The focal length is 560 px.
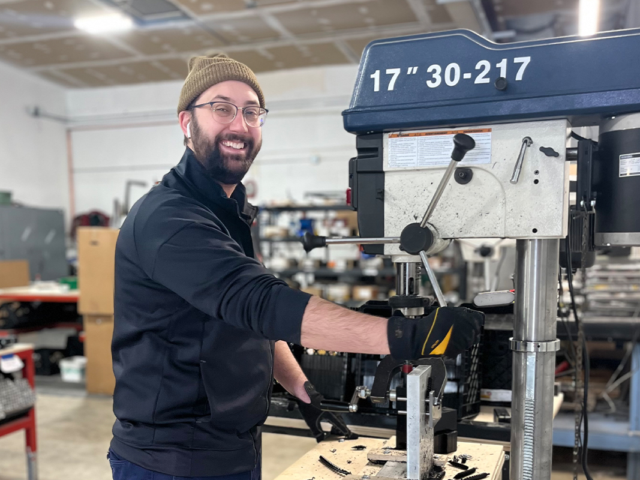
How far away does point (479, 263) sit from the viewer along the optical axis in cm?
446

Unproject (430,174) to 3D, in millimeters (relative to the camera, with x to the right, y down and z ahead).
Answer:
(208, -123, 1056)

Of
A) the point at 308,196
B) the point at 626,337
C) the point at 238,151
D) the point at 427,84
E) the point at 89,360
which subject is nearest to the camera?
the point at 427,84

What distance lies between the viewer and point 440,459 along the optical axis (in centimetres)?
128

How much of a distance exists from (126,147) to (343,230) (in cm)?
423

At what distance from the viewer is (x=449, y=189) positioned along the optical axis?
1.04m

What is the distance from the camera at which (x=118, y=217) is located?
787 cm

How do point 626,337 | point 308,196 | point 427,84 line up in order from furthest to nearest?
1. point 308,196
2. point 626,337
3. point 427,84

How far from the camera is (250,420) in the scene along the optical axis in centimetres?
115

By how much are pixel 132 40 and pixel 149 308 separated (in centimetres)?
569

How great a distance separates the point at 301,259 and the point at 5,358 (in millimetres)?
3445

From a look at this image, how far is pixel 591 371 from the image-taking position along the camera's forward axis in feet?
11.8

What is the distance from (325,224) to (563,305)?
3694mm

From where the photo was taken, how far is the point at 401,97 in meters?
1.07

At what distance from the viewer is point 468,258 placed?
2.81 meters

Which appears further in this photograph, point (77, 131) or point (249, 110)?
point (77, 131)

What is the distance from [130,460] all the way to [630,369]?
10.5ft

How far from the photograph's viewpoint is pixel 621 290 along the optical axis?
297cm

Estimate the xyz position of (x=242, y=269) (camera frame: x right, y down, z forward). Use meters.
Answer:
(-0.13, 0.05, 0.95)

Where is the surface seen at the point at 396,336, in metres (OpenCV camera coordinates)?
(0.12, 0.15, 0.89)

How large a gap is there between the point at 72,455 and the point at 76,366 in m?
1.69

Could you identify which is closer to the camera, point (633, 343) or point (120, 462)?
point (120, 462)
